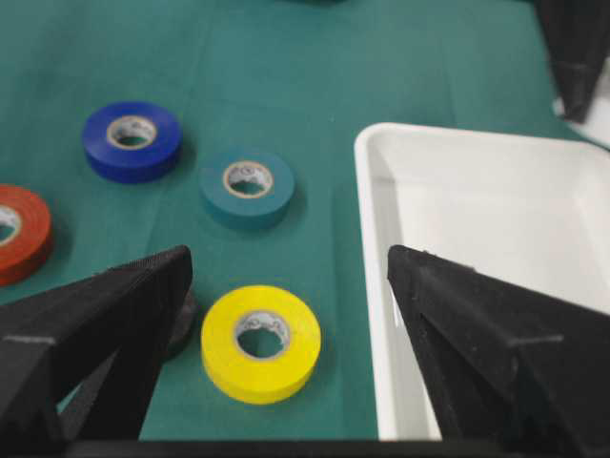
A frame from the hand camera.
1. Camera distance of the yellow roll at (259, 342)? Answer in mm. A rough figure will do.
400 mm
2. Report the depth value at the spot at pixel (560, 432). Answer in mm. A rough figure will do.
77 mm
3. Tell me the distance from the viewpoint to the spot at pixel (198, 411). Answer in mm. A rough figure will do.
366 mm
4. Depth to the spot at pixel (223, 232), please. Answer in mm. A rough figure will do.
451 mm
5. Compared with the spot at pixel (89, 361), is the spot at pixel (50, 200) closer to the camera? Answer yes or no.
No
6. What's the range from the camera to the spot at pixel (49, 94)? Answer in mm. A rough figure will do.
512 mm
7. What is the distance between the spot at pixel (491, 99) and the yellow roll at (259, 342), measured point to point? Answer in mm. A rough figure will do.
356 mm
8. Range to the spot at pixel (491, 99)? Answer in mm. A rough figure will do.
603 mm
